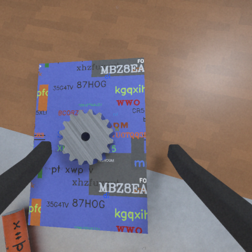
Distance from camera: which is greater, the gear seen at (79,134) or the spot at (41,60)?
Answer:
spot at (41,60)
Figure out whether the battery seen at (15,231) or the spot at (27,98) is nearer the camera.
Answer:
battery seen at (15,231)
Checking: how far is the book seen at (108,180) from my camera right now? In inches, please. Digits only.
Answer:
6.8
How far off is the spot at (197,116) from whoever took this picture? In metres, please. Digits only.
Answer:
0.190
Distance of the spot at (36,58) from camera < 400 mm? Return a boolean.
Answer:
True
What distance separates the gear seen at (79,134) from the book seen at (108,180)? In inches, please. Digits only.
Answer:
2.2
